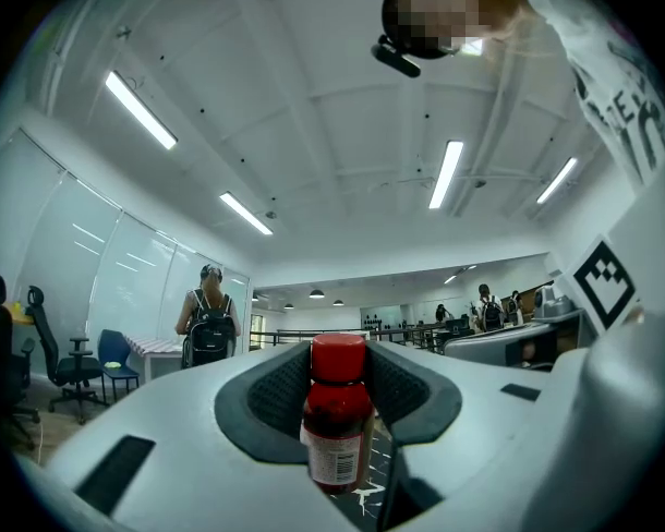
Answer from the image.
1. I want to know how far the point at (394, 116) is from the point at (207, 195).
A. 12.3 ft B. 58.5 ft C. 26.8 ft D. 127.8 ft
A.
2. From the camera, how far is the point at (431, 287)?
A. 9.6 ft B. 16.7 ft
B.
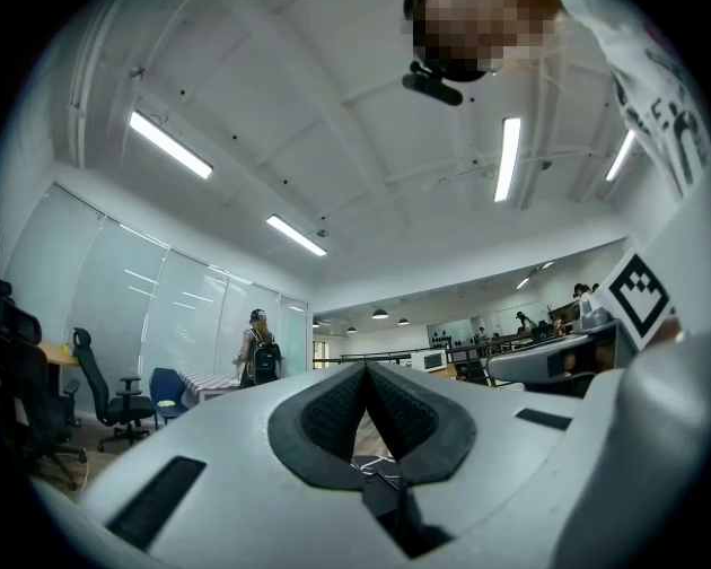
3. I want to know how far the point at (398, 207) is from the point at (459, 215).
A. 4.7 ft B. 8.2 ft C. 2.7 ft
A.
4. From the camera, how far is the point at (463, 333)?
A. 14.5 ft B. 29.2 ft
A.
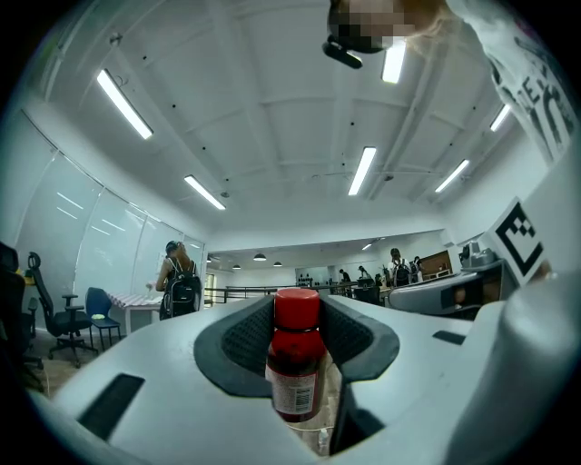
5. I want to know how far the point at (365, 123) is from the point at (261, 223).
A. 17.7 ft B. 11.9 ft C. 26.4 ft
B.
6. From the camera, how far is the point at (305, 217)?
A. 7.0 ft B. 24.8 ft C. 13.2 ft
C.
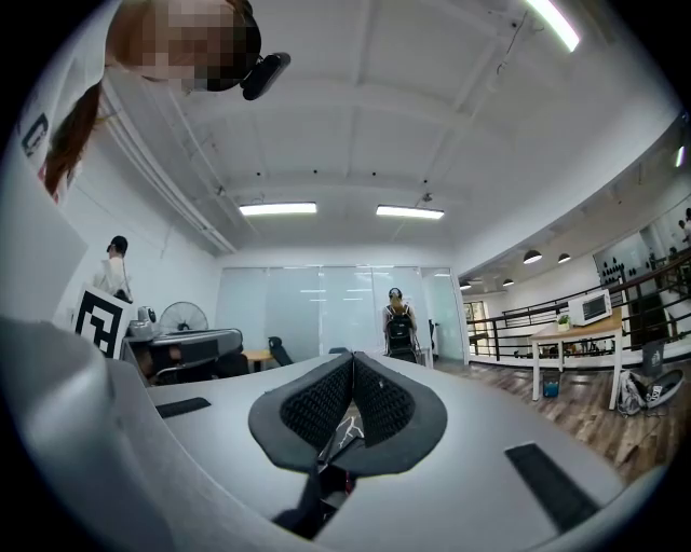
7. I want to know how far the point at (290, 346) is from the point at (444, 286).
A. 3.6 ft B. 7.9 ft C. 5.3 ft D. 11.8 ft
D.
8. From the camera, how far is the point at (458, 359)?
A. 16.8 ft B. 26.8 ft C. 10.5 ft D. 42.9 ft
C.
